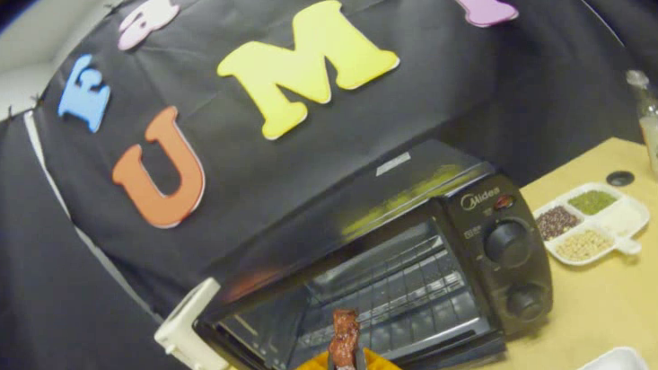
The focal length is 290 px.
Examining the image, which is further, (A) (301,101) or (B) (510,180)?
(A) (301,101)

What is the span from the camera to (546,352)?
166 millimetres

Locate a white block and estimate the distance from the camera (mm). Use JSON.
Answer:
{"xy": [183, 330], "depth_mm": 438}

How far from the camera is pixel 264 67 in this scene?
62.6 centimetres

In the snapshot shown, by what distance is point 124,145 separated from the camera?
2.301ft

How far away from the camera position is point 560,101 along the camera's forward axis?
1.636 feet

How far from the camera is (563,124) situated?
51.2 cm

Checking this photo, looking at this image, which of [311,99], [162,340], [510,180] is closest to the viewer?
[510,180]

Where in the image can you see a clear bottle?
(656, 132)

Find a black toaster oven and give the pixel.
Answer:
(394, 262)

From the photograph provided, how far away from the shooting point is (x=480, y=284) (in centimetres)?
19.5

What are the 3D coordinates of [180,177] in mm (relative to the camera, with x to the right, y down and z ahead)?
(-387, -40, 690)

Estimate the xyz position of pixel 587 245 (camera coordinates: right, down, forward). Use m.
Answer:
(0.311, 0.063, 0.235)

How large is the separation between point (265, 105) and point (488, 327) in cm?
63.6

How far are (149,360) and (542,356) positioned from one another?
1.005 meters

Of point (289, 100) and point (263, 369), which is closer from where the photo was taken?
point (263, 369)

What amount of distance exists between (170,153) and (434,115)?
2.136 feet

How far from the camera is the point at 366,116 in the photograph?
0.604 m

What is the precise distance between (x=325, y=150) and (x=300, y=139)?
0.207 ft

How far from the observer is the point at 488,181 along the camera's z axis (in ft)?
0.565
